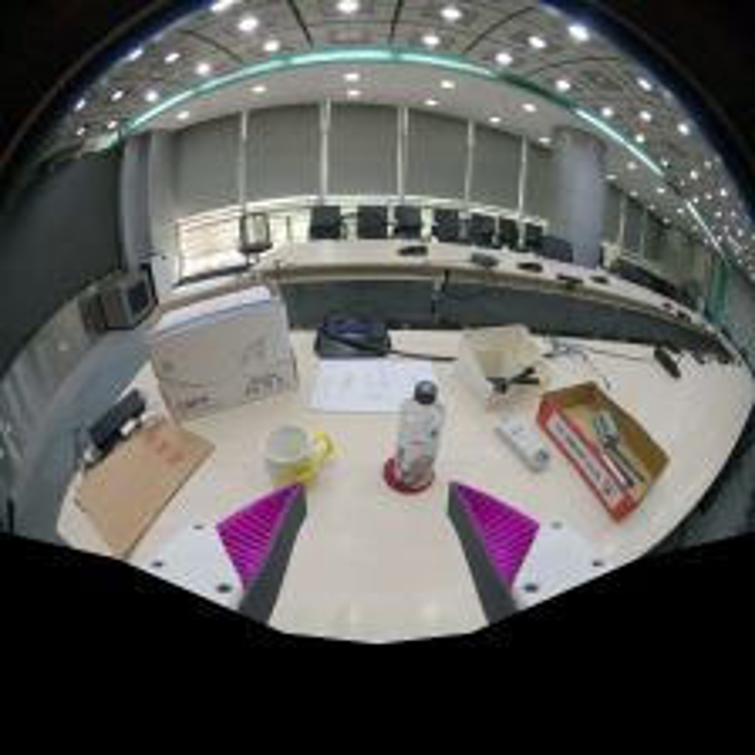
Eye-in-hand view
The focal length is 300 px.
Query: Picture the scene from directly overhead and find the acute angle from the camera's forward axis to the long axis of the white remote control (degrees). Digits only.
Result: 25
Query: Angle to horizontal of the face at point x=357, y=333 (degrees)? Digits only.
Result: 17
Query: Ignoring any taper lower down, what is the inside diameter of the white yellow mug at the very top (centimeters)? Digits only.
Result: 7.5
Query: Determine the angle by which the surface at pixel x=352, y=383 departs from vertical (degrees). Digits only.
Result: 89
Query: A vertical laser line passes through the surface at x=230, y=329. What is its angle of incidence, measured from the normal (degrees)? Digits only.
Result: 88
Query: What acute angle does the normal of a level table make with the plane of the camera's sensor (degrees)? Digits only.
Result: 35
